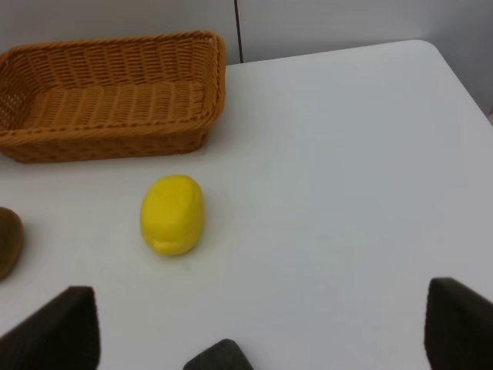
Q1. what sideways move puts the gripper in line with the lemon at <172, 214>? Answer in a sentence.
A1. The side offset from the fingertips to the lemon at <172, 214> works out to 6.9 cm to the left.

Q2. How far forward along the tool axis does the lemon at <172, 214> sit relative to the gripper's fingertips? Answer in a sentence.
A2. For the fingertips to be even with the lemon at <172, 214>, the arm must advance 28.0 cm.

